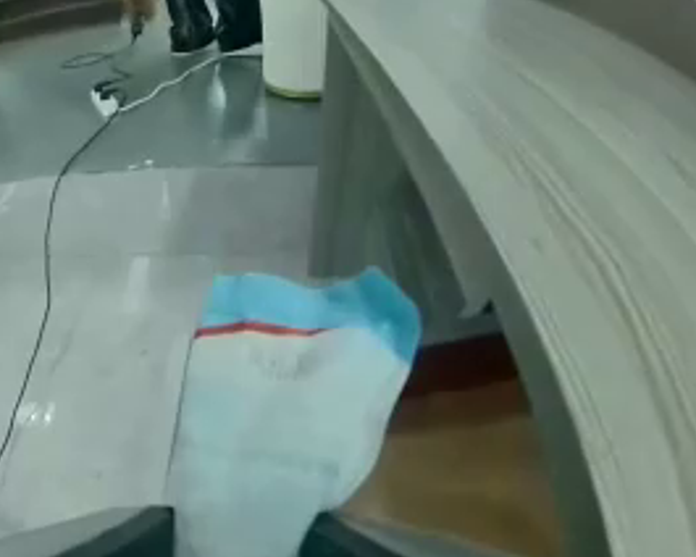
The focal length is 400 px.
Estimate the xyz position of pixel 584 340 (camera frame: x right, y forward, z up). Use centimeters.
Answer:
(5.6, 9.1, -1.3)

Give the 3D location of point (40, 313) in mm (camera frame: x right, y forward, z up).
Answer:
(-822, 860, -87)

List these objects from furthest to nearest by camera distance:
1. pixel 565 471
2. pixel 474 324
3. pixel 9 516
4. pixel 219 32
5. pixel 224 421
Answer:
pixel 219 32 > pixel 9 516 > pixel 474 324 > pixel 224 421 > pixel 565 471

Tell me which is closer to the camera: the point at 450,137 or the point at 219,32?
the point at 450,137

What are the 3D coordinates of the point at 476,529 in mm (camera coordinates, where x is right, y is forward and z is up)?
(69, 179, -120)

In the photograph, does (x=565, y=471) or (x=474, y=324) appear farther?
(x=474, y=324)

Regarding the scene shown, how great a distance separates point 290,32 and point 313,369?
123.6 cm

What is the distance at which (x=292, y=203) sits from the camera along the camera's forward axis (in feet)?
3.349

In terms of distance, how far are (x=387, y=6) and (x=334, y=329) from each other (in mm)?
343

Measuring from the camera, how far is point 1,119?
3.373 ft

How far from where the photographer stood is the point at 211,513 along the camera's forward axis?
0.288 feet

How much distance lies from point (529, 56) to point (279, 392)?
0.952 ft

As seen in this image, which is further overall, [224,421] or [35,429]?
[35,429]

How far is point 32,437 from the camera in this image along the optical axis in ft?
2.130

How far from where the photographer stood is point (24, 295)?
884mm

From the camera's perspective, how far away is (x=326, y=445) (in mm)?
97

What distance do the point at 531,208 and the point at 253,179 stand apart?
35.68 inches

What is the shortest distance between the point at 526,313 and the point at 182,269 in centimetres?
107.3

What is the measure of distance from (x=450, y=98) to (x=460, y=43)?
11.7cm

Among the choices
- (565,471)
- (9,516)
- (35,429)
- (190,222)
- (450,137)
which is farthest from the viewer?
(190,222)

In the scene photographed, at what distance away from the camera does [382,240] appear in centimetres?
101.7

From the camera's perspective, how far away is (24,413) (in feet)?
2.226

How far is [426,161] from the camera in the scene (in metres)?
0.149
